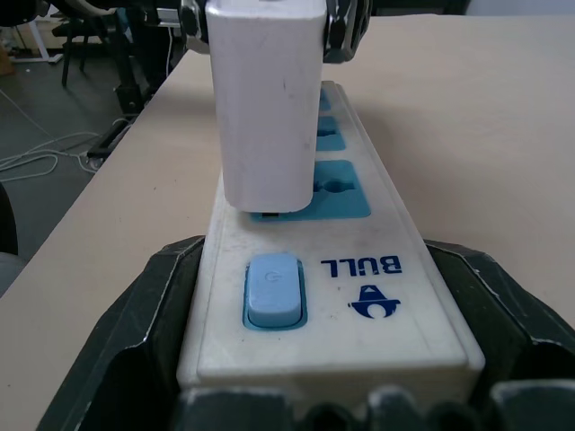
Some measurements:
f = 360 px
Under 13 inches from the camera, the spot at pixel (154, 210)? Yes.
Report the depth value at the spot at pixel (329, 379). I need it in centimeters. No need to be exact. 6 centimeters.
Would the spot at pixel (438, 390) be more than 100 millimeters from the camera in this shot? No.
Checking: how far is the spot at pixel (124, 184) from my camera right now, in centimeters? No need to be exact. Approximately 19 centimeters.
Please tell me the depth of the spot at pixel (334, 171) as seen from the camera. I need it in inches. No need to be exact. Roughly 5 inches.
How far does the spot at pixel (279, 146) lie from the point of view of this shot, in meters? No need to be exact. Estimated at 0.08 meters.
